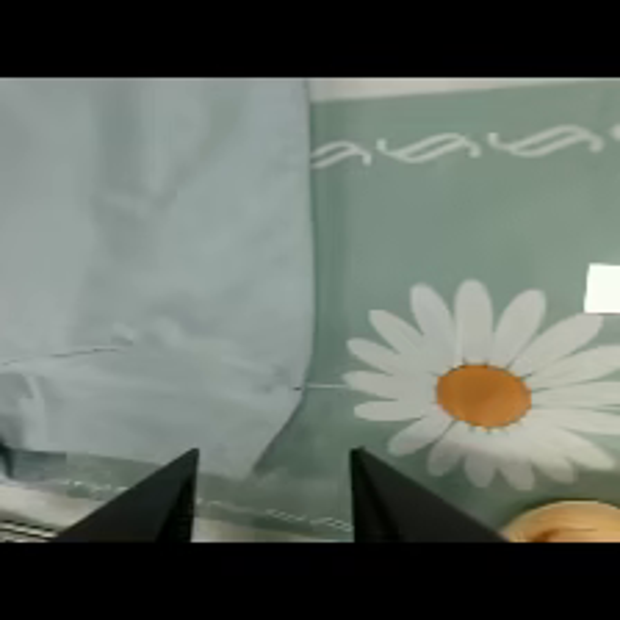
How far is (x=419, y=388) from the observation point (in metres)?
0.29

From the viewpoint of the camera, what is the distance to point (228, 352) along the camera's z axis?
292mm

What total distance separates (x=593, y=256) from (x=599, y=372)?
51 millimetres

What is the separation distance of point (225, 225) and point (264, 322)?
0.04 metres

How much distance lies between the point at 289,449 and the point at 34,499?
242mm

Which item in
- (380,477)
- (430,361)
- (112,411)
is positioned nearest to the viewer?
(380,477)

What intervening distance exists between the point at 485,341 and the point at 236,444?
13.8 centimetres

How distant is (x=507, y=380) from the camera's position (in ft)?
0.88

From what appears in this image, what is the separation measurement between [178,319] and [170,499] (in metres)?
0.14

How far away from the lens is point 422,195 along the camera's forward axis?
9.13 inches

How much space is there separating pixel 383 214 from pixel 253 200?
0.05 metres

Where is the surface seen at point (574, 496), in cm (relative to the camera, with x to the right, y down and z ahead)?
(13.8, 6.9, 28.8)

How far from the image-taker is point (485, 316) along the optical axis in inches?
10.09

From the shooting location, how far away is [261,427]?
320mm

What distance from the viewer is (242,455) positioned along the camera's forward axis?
33.6cm

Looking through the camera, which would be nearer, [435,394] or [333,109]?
[333,109]

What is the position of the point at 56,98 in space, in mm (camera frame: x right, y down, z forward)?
(-82, -95, 246)

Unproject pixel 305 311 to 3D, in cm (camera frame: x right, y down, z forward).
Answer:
(1.6, -1.5, 27.7)

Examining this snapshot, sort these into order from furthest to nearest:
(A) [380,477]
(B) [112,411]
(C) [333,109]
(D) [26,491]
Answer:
(D) [26,491]
(B) [112,411]
(C) [333,109]
(A) [380,477]

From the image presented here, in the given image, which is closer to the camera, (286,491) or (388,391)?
(388,391)

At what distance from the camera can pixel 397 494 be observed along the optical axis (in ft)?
0.52

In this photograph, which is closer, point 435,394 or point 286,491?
point 435,394

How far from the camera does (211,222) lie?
264mm
